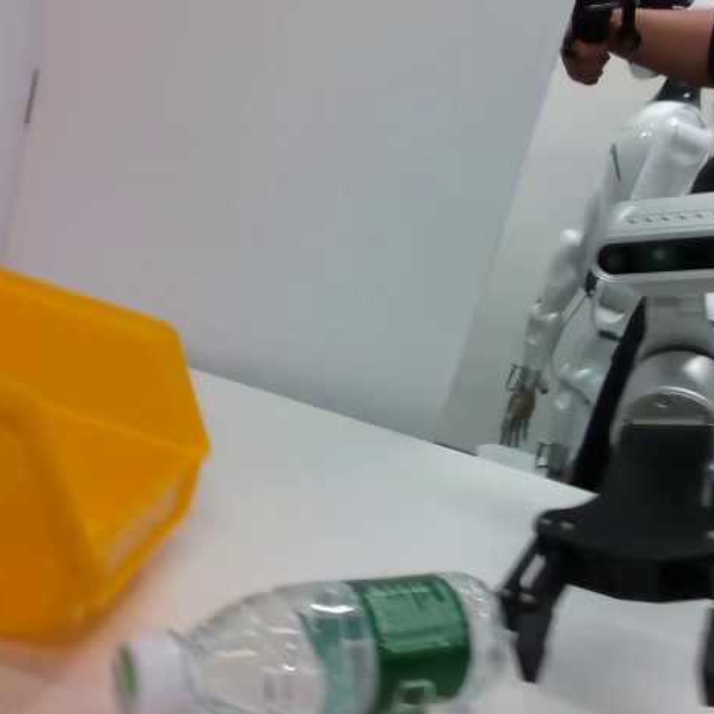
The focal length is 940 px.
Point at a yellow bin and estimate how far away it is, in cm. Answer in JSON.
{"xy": [102, 438], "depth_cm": 49.6}
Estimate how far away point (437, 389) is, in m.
0.829
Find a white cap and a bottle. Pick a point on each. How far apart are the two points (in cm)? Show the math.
White cap: pixel (153, 690), depth ≈ 34.7 cm
Bottle: pixel (307, 659), depth ≈ 37.8 cm
Difference in the image plane ≈ 5.2 cm
Depth difference = 37.8 − 34.7 = 3.1 cm
Straight-line distance = √(difference in the image plane² + depth difference²) = √(5.2² + 3.1²) = 6.1 cm
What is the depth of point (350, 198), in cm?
78.6
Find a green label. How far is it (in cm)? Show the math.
Location: (417, 617)
Edge pixels: (404, 578), (426, 704)
Apparent size = √((426 − 404)² + (704 − 578)²) = 128 px
Physical size ≈ 5.5 cm
Distance from the camera = focal length × physical size / apparent size = 940 × 5.5 / 128 = 40.4 cm
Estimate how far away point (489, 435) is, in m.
2.627
